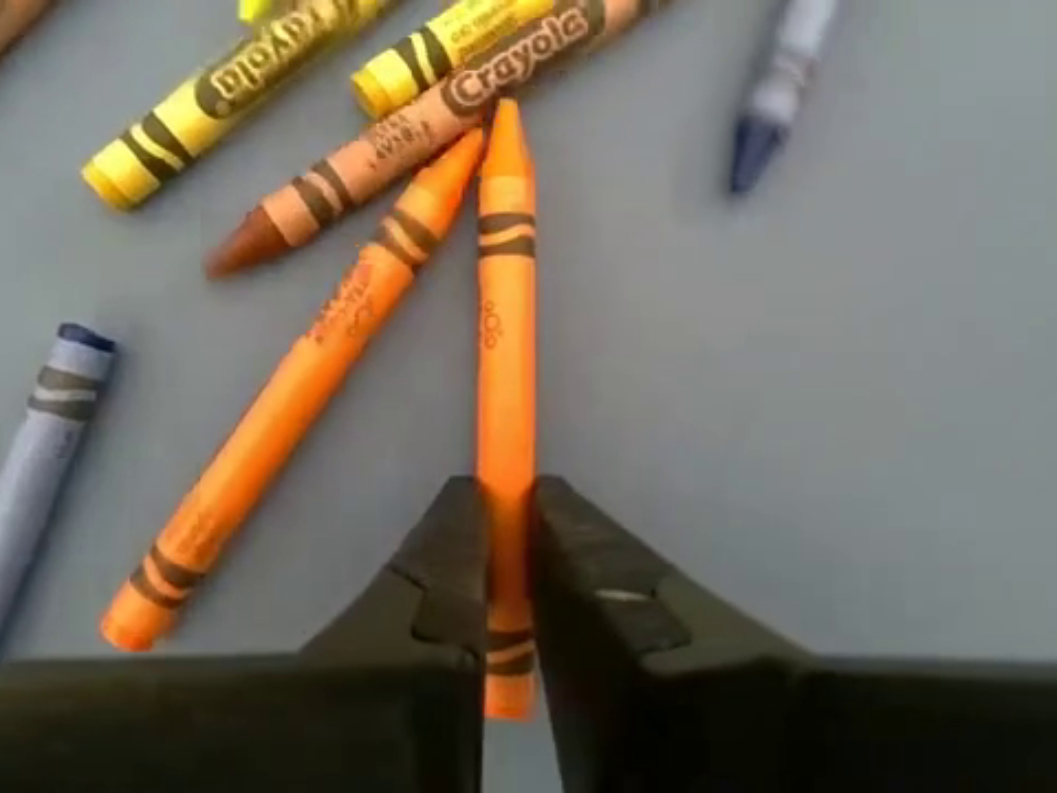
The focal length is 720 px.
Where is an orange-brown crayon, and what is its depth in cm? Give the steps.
Location: (311, 371)
Endpoints: (118, 646), (479, 132)
Size in the image = √((479 - 118)² + (646 - 132)²) = 628 px
Physical size ≈ 9.3 cm
Distance = focal length · physical size / size in the image = 720 · 9.3 / 628 = 10.7 cm
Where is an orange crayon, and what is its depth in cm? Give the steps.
Location: (507, 172)
Endpoints: (506, 100), (506, 717)
Size in the image = 717 - 100 = 617 px
Physical size ≈ 9.2 cm
Distance = focal length · physical size / size in the image = 720 · 9.2 / 617 = 10.7 cm
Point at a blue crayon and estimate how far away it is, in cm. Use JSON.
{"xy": [62, 399], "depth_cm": 10.3}
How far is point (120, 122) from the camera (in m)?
0.111
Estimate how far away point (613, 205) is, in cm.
11.3
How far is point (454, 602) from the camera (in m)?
0.067
